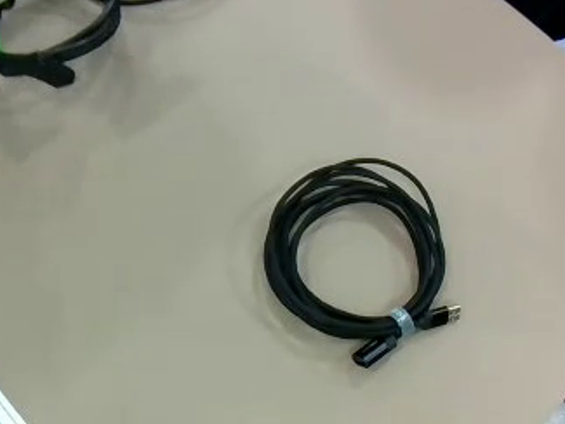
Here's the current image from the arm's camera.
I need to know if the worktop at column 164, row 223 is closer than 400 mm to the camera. No.
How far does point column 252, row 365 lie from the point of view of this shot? Close to 435 mm.
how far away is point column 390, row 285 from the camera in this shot Its depth is about 470 mm.
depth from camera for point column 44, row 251 Approximately 456 mm.
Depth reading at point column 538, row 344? The camera is 463 mm from point column 538, row 344.
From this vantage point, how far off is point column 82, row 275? That's 451 mm.
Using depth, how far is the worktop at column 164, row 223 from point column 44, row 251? Just about 95 mm.
